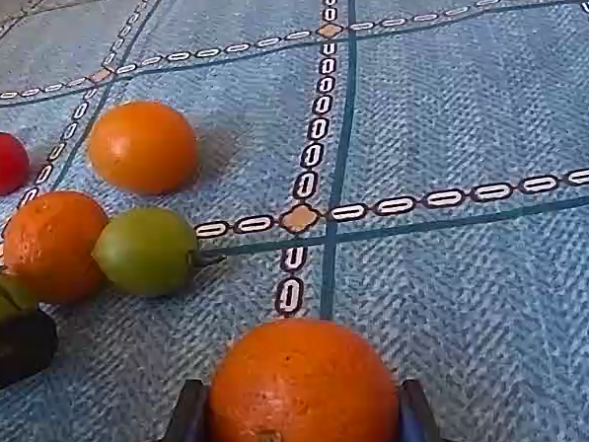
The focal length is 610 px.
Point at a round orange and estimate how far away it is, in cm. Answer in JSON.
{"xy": [48, 239], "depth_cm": 18.1}
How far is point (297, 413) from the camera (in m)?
0.103
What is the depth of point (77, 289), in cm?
18.7
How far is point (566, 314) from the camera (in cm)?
14.9
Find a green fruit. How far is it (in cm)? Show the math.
Location: (147, 248)
Opposite edges: (104, 229), (190, 271)
Size in the image = √((190 − 104)² + (271 − 229)²) = 96 px
True size ≈ 2.9 cm
Distance from the camera = focal length × true size ÷ size in the image = 610 × 2.9 ÷ 96 = 18.4 cm
